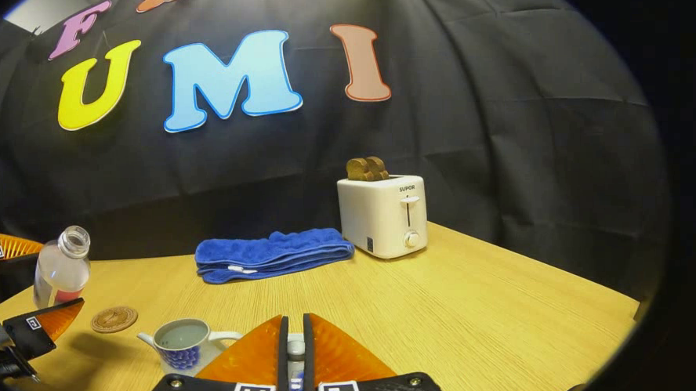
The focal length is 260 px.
Compute the depth of the coaster at pixel 114,319 in camera coordinates. Give it in centimeters. A rough figure will do. Spell it out.
Twenty-one centimetres
Give the depth of point 392,29 relative to the camera. Give it in centimeters. A rough figure will do. Spell it out.
Seventy-two centimetres
What depth would a depth sensor at the camera report for point 173,377 in centimeters? A rough figure will do. Spell it out.
Five centimetres
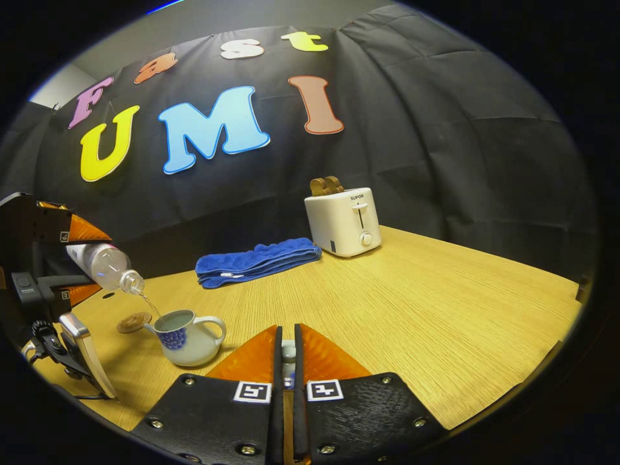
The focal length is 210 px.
Compute the depth of the white toaster at pixel 344,221 in camera coordinates. Give it in centimeters. A rough figure will do. Spell it out.
Forty-six centimetres
Give the depth of the folded blue towel at pixel 254,259 relative to the camera. Give it in centimeters. A rough figure will do. Spell it out.
Fifty-three centimetres
What depth would a depth sensor at the camera report for the table at pixel 420,309 in centimeters? A rough figure will do. Spell it out.
Twenty-two centimetres
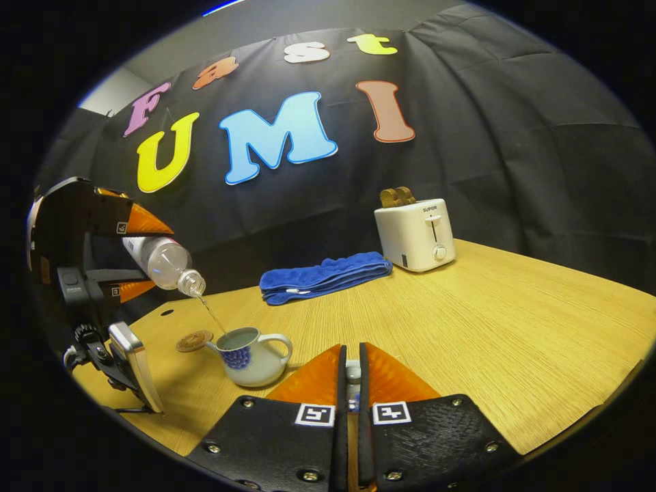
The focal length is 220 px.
Compute the depth of the lid at pixel 193,342 in camera coordinates. Give it in centimeters. A rough figure will do. Spell it out.
Thirty-three centimetres
Give the depth of the open teapot at pixel 248,355 relative to the camera. Give it in centimeters. A rough figure will do. Spell it out.
Nineteen centimetres
What depth would a depth sensor at the camera report for the desk at pixel 458,321 in centimeters? A rough figure will do. Spell it out.
Twenty-three centimetres
